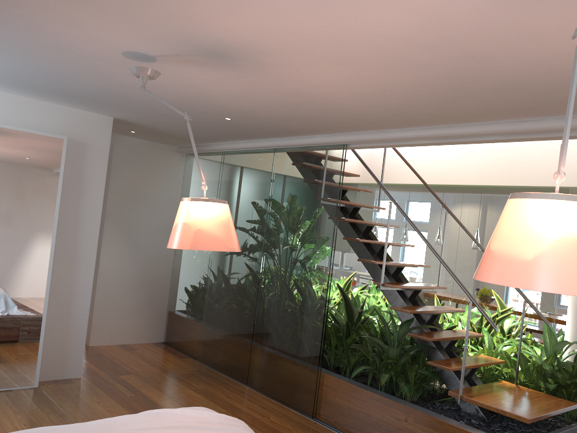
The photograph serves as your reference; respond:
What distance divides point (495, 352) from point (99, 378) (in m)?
3.49

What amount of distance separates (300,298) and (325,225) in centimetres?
68

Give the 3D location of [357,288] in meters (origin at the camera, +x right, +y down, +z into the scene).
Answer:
(0.88, 0.92, 6.89)

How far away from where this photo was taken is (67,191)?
15.4 feet

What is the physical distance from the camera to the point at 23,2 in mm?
2269

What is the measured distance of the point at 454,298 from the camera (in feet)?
20.8

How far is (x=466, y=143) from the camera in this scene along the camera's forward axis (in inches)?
148

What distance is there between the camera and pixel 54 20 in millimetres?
2454

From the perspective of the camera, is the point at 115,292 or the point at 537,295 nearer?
the point at 537,295

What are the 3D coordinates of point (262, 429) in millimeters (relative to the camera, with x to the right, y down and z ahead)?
(-197, 1615, 4125)

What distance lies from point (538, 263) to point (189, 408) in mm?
2112

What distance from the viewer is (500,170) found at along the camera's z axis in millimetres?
5896

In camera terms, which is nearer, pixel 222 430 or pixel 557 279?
pixel 557 279

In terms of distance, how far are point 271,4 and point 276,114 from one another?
195 centimetres

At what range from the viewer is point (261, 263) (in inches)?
203

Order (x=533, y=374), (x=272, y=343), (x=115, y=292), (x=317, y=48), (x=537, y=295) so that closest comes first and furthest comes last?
1. (x=317, y=48)
2. (x=533, y=374)
3. (x=272, y=343)
4. (x=537, y=295)
5. (x=115, y=292)

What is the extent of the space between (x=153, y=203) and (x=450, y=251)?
3.55 metres

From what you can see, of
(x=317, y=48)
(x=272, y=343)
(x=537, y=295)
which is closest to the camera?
(x=317, y=48)

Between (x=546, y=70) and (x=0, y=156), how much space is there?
3.87 m

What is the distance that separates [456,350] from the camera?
4.29 meters

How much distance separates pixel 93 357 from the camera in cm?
555

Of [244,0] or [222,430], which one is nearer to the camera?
[244,0]

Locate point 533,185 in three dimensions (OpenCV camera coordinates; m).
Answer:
(2.55, -0.32, 5.59)
